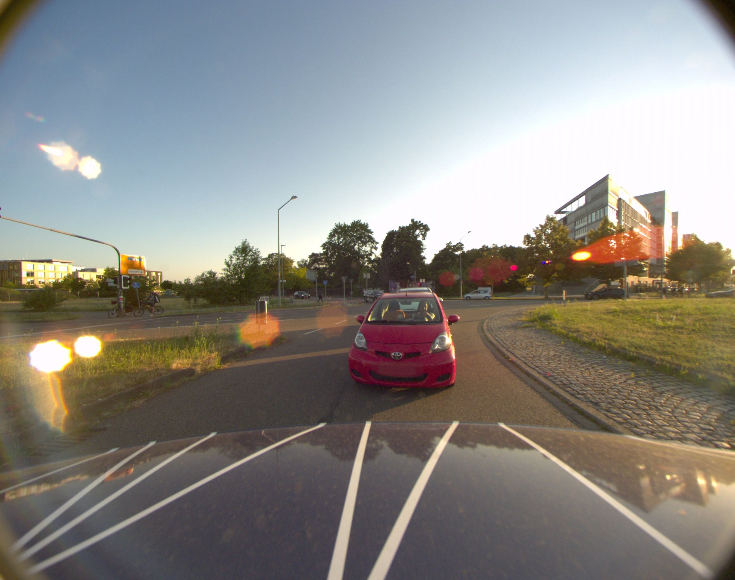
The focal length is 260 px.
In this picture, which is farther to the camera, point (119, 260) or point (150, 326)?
point (119, 260)

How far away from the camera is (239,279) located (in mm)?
29449

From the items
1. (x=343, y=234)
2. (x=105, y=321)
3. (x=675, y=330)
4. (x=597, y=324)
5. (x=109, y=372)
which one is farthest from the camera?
(x=343, y=234)

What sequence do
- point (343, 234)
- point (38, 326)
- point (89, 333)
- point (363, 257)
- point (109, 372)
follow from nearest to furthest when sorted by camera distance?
1. point (109, 372)
2. point (89, 333)
3. point (38, 326)
4. point (343, 234)
5. point (363, 257)

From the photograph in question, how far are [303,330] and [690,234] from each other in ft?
291

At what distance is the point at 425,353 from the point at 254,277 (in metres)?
30.4

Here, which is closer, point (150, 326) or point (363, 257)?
point (150, 326)

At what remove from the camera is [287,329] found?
36.9ft

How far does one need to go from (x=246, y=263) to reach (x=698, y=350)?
106 feet

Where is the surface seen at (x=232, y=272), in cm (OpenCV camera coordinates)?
(-1537, -228, 2918)

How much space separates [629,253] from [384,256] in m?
39.6

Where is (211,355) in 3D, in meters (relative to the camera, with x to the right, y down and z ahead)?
(-3.67, 1.46, 6.01)

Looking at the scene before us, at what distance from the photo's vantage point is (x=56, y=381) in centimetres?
453

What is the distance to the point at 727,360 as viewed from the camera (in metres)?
4.56

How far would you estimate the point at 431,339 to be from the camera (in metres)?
3.88

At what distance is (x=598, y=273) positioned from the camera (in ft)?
136

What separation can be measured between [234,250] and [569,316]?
31654 mm

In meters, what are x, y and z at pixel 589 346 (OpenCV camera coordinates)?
(5.19, 1.26, 6.06)

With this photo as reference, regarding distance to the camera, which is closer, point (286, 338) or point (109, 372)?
point (109, 372)

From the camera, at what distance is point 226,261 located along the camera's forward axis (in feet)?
97.1

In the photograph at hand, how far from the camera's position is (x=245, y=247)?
3010 cm

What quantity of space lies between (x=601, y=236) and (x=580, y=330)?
4492 cm

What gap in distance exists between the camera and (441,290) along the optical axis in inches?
2237
